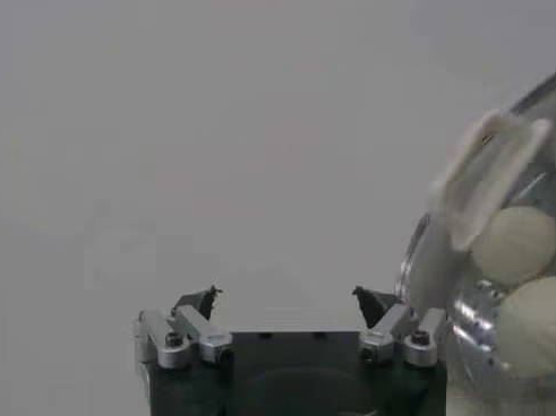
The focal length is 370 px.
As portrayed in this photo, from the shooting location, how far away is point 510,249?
13.28 inches

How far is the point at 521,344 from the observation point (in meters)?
0.192

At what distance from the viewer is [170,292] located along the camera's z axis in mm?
440

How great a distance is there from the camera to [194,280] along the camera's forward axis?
1.458 feet

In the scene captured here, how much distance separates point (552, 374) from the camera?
18.1 centimetres

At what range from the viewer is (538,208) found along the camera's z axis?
0.355 meters

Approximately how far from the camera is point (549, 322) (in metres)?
0.184

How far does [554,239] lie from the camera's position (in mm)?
330

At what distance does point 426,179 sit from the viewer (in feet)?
1.568
